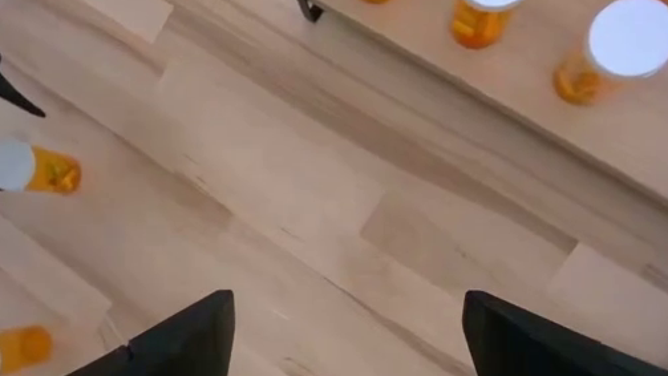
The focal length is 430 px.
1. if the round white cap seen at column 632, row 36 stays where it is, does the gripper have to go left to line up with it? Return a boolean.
False
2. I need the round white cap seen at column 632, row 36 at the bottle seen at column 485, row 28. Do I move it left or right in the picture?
Left
